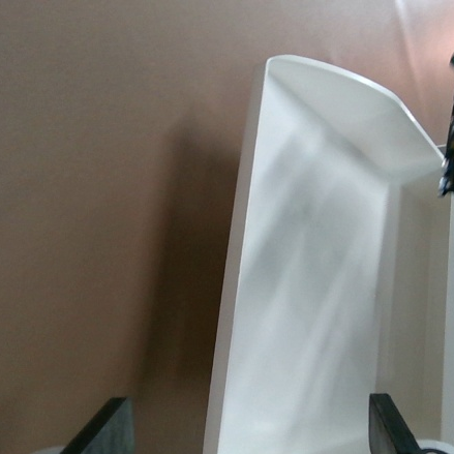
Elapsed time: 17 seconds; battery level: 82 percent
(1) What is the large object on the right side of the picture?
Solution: It is an empty white bin or tray with raised sides.
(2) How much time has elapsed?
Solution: 17 seconds
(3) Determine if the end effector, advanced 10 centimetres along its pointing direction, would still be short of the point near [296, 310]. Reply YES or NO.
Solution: YES
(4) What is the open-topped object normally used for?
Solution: Holding or storing things
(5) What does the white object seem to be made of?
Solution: Smooth plastic, by the look of it
